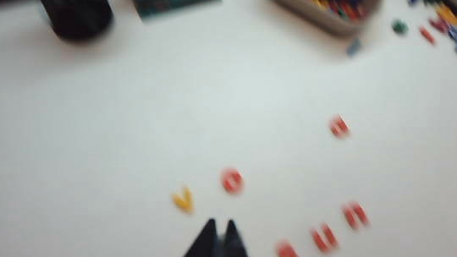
Is the gripper currently to the right of the yellow letter @ (182, 199), so that it must move left? Reply YES or NO.

YES

depth of the yellow letter @ (182, 199)
I need it in cm. No need to be exact. Just the number.

44

